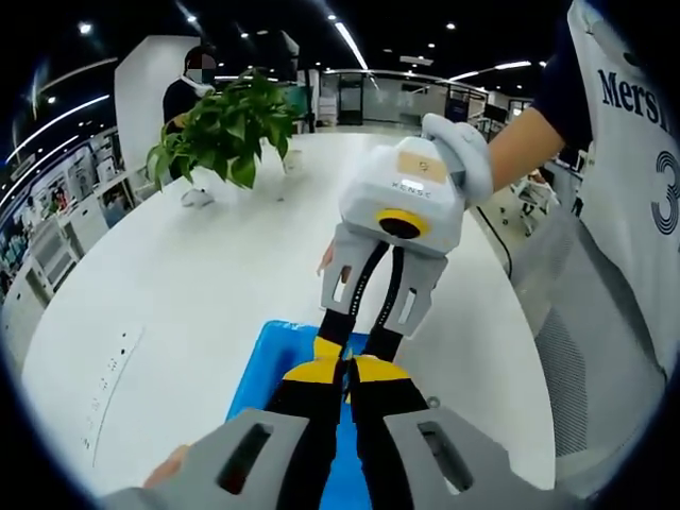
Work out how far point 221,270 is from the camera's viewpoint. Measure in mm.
about 340 mm

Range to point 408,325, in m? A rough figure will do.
about 0.15 m

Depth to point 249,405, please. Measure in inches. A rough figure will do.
about 6 in

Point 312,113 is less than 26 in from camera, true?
no

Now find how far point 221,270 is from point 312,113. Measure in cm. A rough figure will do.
about 164 cm

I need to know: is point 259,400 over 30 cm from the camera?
no

